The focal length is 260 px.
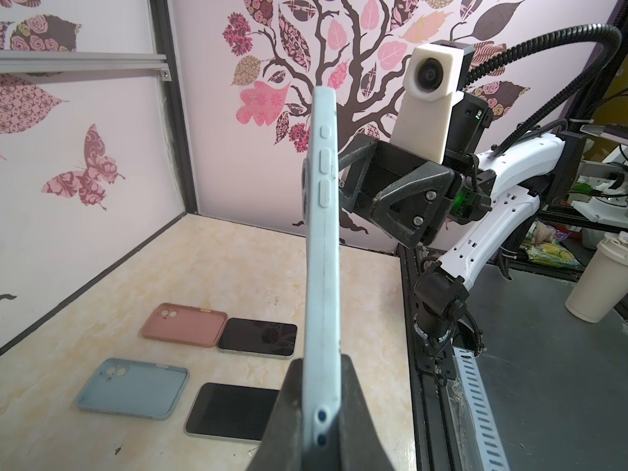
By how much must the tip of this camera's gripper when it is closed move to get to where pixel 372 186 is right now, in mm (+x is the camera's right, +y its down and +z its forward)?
(56, -91, 153)

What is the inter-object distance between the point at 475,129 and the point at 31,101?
73.5 cm

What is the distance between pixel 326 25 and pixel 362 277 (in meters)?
0.591

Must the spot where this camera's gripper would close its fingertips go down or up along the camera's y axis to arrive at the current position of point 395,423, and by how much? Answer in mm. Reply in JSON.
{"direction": "down", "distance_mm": 232}

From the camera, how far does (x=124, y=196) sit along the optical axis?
2.349 feet

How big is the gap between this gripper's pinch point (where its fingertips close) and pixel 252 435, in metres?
0.386

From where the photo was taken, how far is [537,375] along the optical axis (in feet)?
1.674

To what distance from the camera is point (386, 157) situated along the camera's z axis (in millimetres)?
230

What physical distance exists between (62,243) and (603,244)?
118.7 centimetres

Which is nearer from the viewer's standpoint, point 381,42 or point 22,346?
point 22,346

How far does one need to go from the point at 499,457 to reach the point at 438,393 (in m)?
0.102

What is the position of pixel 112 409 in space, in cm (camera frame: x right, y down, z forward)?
(-30.6, 24.6, 41.4)

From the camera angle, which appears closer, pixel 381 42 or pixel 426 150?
pixel 426 150

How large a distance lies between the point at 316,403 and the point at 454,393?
0.519 metres

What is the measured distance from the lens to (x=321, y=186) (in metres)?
0.095

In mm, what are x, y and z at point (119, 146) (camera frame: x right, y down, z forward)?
(-503, -215, 676)

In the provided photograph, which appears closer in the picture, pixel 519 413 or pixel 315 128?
pixel 315 128

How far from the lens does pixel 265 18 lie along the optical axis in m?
0.635

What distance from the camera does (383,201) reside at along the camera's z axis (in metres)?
0.171

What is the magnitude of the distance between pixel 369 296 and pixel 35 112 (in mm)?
768

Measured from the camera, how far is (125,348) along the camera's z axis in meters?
0.496

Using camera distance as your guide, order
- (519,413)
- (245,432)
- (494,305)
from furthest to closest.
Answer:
(494,305), (519,413), (245,432)

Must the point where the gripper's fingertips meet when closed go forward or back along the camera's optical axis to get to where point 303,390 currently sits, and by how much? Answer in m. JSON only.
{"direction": "back", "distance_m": 0.027}

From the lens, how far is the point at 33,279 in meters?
0.540

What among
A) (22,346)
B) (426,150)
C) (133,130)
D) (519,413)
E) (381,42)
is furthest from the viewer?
(133,130)

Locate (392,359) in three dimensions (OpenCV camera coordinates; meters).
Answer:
(0.154, 0.223, 0.519)

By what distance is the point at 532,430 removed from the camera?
433 millimetres
